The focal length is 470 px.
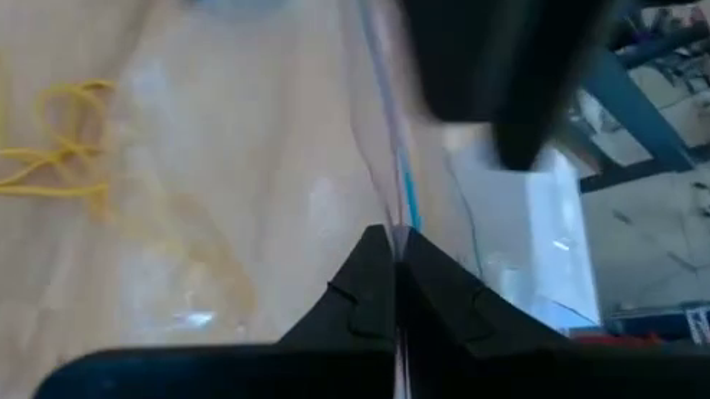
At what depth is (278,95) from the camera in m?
0.330

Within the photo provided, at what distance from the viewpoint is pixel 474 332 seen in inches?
2.49

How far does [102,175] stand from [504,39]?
223 millimetres

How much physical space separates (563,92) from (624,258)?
3.273m

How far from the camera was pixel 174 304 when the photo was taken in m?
0.244

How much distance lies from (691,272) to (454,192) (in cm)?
416.0

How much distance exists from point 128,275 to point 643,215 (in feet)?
12.657

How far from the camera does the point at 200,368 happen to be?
36 mm

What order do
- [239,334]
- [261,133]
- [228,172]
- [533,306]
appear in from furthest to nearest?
[533,306], [261,133], [228,172], [239,334]

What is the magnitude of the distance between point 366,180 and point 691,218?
190.80 inches

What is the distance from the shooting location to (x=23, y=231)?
205 millimetres

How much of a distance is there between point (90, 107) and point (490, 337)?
0.244 m

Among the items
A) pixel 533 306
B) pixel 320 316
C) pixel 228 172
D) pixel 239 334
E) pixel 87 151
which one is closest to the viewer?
pixel 320 316

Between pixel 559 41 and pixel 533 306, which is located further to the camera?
pixel 533 306

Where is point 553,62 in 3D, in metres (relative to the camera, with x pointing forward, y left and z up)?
(0.101, -0.043, 0.030)

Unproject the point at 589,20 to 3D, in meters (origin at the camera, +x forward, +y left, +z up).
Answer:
(0.099, -0.050, 0.038)

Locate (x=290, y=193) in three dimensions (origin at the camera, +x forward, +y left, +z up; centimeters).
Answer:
(31.5, 4.4, 0.4)

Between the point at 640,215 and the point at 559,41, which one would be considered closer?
the point at 559,41

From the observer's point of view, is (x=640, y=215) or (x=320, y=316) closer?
(x=320, y=316)

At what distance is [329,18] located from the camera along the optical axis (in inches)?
15.46

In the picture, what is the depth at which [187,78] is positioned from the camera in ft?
0.928

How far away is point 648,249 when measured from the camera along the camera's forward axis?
10.765ft

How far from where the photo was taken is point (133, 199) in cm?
24.2
